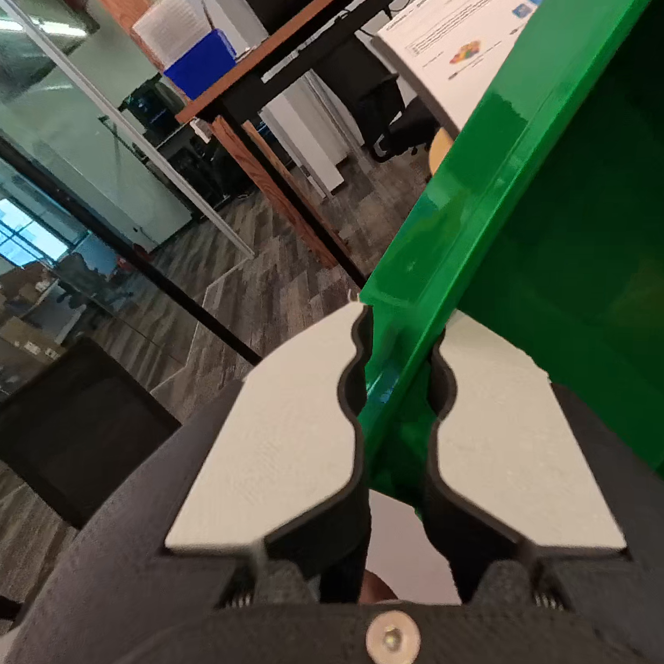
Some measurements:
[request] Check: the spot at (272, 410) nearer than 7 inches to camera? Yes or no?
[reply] yes
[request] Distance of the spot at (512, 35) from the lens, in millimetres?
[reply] 449
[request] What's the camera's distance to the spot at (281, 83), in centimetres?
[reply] 149.2
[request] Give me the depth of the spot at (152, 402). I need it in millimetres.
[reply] 1103
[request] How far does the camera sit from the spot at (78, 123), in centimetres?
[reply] 451.5
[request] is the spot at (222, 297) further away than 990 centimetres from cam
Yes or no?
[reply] no
